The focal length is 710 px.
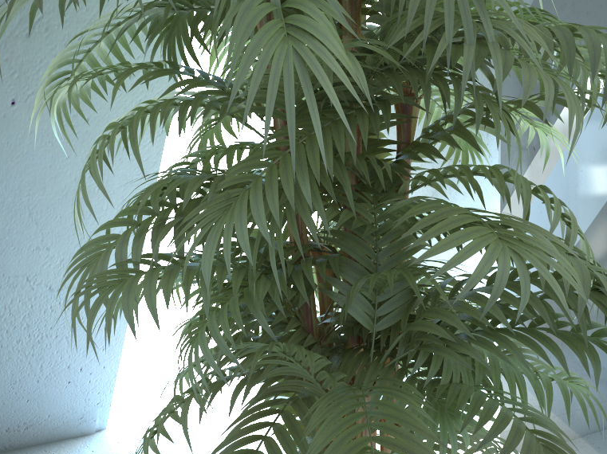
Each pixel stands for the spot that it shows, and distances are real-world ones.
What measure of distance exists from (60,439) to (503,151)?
1.96 meters

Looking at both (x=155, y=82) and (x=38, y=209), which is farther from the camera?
(x=38, y=209)

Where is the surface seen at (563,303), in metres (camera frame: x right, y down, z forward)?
(0.23, 0.07, 0.63)

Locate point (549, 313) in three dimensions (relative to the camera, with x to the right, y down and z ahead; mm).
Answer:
(293, 103, 855)

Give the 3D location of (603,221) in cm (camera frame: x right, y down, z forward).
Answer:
(86, -2, 205)

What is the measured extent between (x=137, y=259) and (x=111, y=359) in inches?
70.4

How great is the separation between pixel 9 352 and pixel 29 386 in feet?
0.72

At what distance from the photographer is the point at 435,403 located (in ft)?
3.04

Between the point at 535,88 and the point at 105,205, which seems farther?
the point at 535,88

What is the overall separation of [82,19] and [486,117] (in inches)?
42.1

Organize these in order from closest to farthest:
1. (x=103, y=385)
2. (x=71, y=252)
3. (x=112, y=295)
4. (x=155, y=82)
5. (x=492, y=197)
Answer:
(x=112, y=295)
(x=155, y=82)
(x=71, y=252)
(x=492, y=197)
(x=103, y=385)

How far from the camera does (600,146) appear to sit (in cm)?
204

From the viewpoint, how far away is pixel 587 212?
2096 millimetres

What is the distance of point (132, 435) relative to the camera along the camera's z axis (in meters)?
2.76

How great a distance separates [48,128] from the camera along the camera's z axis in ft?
5.83

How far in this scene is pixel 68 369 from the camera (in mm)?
2465

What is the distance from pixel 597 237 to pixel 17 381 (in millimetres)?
1914

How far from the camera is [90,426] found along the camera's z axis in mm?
2745

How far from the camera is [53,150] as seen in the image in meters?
1.83

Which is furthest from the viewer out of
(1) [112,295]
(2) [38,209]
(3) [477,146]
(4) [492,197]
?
(4) [492,197]

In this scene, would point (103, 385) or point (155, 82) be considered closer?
point (155, 82)

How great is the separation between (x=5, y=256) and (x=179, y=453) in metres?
1.03

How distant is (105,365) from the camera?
2.54m
